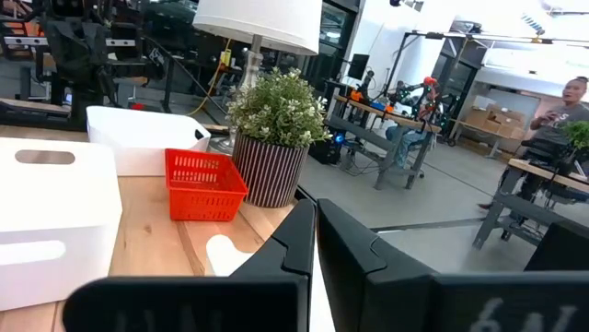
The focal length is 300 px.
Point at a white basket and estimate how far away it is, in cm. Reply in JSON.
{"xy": [60, 198], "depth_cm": 38.3}
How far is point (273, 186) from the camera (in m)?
0.51
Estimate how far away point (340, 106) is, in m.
4.23
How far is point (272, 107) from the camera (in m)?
0.47
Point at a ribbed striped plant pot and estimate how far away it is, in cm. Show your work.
Location: (269, 162)
Opposite edges: (237, 166), (297, 179)
Size in pixels = √((297 − 237)² + (179 − 166)²) = 61 px
True size ≈ 10.6 cm
Depth = focal length × true size / size in pixels = 300 × 10.6 / 61 = 52.1 cm
